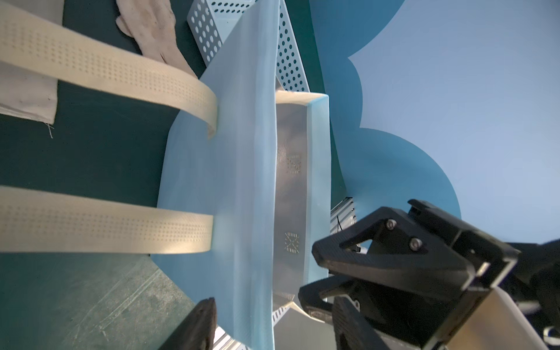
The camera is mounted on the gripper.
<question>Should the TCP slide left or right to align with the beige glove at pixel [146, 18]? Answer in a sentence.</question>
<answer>Relative to the gripper, the beige glove at pixel [146, 18] is on the left.</answer>
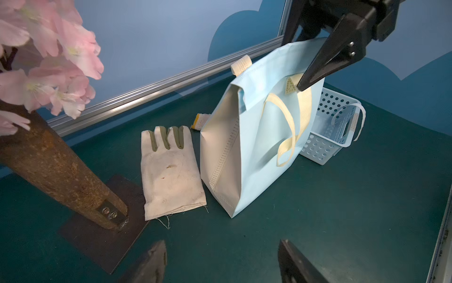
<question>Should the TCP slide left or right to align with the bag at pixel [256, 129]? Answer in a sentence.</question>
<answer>Relative to the gripper, the bag at pixel [256, 129] is on the right.</answer>
